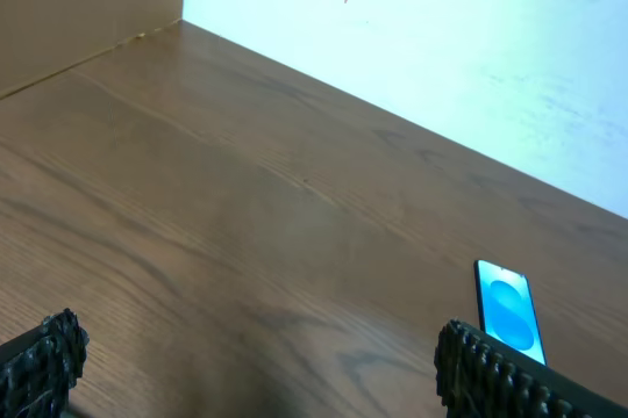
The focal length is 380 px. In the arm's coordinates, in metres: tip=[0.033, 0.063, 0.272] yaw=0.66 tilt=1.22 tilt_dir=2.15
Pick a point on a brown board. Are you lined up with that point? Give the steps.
Brown board: pixel (180, 195)
Where the gripper would land, going straight down: below the image
Offset right in the image ≈ -0.046 m
Offset up in the image ≈ 0.318 m
Image right, in the arm's axes = (cos(yaw), sin(yaw)) = (cos(0.66), sin(0.66)) = (0.790, 0.613)
Image up, in the arm's axes = (-sin(yaw), cos(yaw)) = (-0.613, 0.790)
Move = offset right × image right + offset up × image up = -0.046 × (0.790, 0.613) + 0.318 × (-0.613, 0.790) = (-0.231, 0.223) m
New position = tip + move = (0.033, 0.063) + (-0.231, 0.223) = (-0.198, 0.286) m
Length of the move = √((-0.231)² + 0.223²) = 0.321 m
Lined up (within 0.02 m)? 0.321 ≥ 0.02, so no
